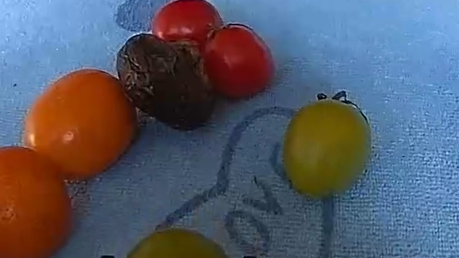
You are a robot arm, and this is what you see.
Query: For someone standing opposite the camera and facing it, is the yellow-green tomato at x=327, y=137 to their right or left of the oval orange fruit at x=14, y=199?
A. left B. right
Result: A
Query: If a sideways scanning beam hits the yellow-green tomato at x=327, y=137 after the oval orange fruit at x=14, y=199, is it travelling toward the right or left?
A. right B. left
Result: A
